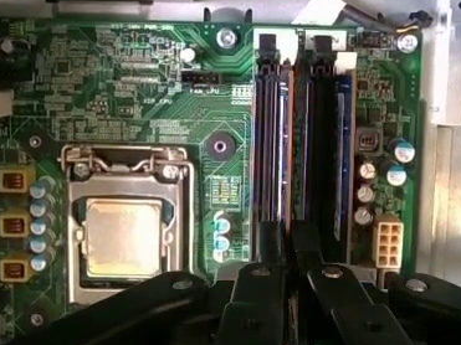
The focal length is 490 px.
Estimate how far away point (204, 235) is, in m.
0.202
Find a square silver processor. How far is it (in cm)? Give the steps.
Location: (122, 246)
Endpoints: (123, 199), (123, 278)
Size in pixels = 278 - 199 = 79 px
Real size ~ 3.3 cm
Distance = focal length * real size / size in pixels = 490 * 3.3 / 79 = 20.5 cm
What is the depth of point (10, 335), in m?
0.205
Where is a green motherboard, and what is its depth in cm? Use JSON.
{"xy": [45, 163], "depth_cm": 19.8}
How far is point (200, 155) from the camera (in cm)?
19.9
